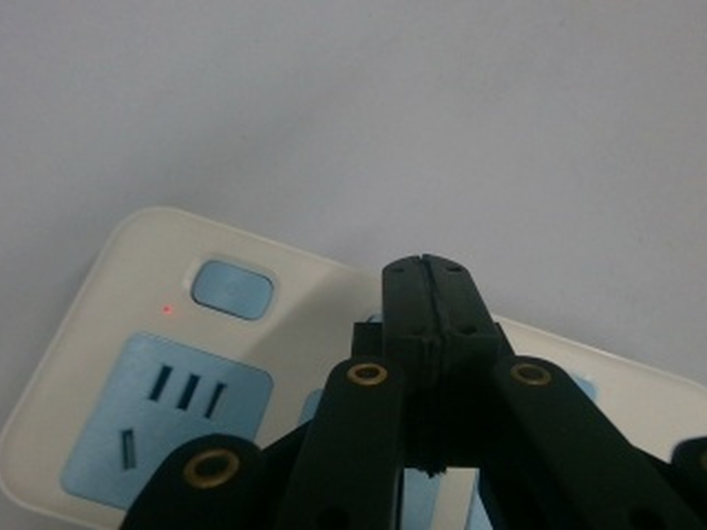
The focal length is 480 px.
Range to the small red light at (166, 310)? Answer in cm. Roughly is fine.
11 centimeters
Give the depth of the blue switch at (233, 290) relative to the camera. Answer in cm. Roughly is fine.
12 centimeters
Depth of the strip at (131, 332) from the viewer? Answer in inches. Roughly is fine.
4 inches
